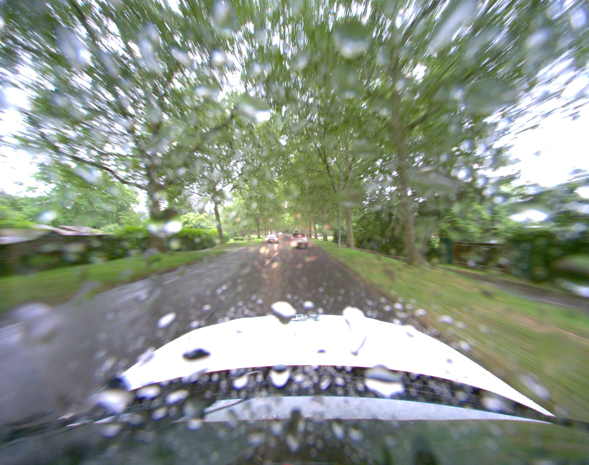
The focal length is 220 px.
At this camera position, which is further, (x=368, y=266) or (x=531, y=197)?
(x=531, y=197)

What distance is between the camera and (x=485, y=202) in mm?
20273

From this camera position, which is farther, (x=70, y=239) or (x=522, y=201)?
(x=70, y=239)

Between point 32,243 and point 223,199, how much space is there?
55.2 ft

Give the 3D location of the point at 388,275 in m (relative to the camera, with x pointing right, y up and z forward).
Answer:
(2.86, -1.40, 7.01)

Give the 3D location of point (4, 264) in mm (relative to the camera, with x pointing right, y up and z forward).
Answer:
(-14503, -1635, 10864)

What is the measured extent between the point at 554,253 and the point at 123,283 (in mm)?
16344

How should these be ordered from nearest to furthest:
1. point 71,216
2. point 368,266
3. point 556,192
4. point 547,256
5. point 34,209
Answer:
1. point 368,266
2. point 547,256
3. point 556,192
4. point 34,209
5. point 71,216

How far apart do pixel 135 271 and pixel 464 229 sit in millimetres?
19375

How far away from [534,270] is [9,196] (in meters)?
25.5

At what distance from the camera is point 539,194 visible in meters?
11.5

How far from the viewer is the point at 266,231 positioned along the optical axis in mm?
71905

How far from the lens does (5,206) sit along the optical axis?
10822 millimetres

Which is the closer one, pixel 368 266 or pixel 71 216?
pixel 368 266

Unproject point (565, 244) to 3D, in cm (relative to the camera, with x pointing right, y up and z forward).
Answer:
(1075, -53, 887)

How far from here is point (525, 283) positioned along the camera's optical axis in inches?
381

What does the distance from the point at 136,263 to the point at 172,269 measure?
5.96 feet

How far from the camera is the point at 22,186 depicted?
1079 centimetres

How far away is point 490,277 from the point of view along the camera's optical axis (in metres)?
11.5

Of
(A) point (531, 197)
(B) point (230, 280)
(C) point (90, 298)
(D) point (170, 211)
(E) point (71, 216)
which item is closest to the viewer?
(C) point (90, 298)

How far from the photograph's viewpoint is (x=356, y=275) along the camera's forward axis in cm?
766

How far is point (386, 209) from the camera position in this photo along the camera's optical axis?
67.2 ft

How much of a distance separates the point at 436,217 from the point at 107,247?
26.5 m
